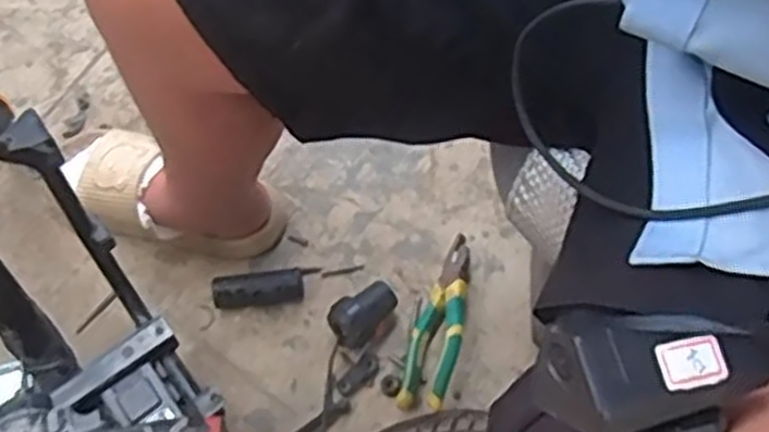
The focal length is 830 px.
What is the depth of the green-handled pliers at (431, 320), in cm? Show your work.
Edges: (454, 241), (415, 407)
True span across the line of sight: about 18.0 cm
Span in the image = sqrt((454 - 415)^2 + (407 - 241)^2) = 171 px
Depth = focal length * true span / span in the image = 830 * 18.0 / 171 = 87.4 cm
